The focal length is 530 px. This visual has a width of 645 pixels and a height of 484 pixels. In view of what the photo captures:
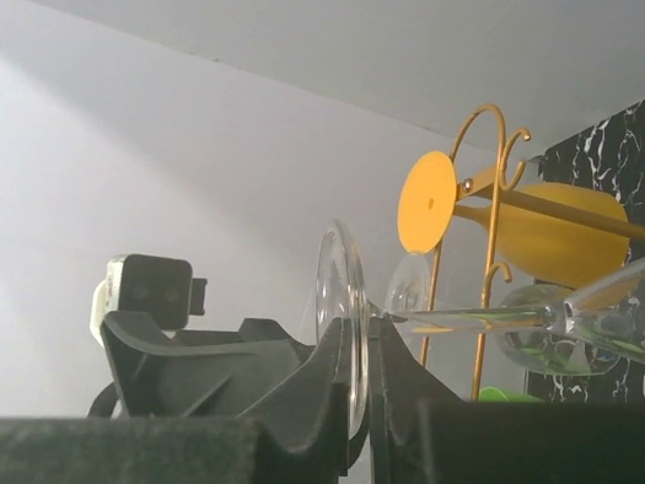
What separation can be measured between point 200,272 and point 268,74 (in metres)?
0.292

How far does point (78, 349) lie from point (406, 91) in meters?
0.532

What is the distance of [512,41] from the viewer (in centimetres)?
60.0

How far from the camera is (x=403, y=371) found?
0.098 m

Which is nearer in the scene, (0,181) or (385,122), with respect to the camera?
(0,181)

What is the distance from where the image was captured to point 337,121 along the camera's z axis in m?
0.787

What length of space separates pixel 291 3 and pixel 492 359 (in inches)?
22.14

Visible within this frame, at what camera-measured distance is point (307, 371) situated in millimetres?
100

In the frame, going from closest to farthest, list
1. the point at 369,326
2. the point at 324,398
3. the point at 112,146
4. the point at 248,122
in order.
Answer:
the point at 324,398, the point at 369,326, the point at 112,146, the point at 248,122

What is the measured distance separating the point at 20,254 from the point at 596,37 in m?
0.697

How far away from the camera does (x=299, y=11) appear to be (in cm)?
62.6

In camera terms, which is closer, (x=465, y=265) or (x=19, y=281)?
(x=19, y=281)

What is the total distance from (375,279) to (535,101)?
1.071 ft

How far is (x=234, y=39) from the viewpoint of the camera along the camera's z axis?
699mm

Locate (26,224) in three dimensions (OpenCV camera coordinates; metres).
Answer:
(-0.345, -0.020, 0.655)

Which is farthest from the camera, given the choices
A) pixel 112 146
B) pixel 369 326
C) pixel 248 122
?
pixel 248 122

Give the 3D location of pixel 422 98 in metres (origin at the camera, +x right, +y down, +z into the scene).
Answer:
(0.142, -0.202, 0.749)

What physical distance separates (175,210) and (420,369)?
0.641m

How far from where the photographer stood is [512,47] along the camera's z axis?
609mm

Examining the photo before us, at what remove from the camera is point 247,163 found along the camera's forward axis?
2.427 ft

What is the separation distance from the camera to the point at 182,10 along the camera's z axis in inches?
26.05

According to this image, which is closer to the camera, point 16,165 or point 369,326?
point 369,326

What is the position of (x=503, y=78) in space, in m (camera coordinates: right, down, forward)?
(0.232, -0.209, 0.668)
